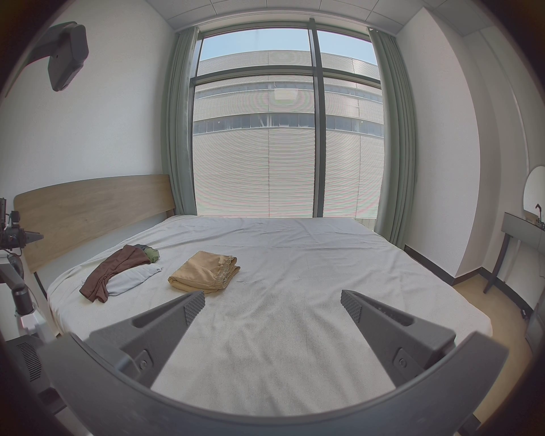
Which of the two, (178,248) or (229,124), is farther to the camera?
(229,124)

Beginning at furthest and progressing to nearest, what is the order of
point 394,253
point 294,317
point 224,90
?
1. point 224,90
2. point 394,253
3. point 294,317

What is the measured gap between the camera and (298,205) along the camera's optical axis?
5.189 feet

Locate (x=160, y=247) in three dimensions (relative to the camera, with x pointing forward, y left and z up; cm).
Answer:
(78.0, 70.0, -18.2)

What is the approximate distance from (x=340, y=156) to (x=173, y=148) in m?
1.76

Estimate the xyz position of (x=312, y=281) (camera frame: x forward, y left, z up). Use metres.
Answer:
(0.537, -0.157, -0.247)

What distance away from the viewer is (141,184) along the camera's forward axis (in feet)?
3.38

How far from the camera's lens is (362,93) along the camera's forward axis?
1166mm

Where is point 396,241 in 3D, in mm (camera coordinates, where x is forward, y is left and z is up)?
(1370, -1432, -275)

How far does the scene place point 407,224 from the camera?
1.28m

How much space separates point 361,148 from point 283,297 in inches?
62.46

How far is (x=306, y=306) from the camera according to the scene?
41.1 cm

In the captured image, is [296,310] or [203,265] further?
[203,265]

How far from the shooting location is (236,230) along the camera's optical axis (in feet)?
3.58

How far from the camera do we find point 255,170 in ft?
4.93

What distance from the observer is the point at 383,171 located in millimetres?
1324

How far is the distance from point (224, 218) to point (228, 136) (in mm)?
882

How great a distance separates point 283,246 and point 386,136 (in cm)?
154.5

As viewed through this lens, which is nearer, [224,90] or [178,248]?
[178,248]

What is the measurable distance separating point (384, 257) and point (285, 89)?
1784mm

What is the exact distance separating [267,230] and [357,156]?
47.33 inches

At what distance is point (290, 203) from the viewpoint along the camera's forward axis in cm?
157.7

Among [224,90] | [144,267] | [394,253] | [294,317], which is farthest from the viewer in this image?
[224,90]
